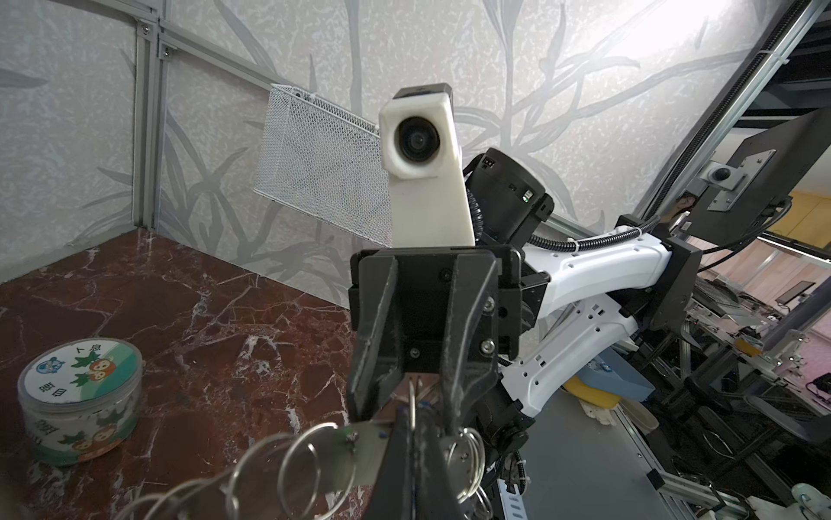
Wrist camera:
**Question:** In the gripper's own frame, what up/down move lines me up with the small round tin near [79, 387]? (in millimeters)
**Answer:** down: 143 mm

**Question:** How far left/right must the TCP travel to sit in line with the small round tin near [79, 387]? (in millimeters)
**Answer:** left: 322 mm

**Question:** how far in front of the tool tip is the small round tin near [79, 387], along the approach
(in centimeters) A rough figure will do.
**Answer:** 14 cm

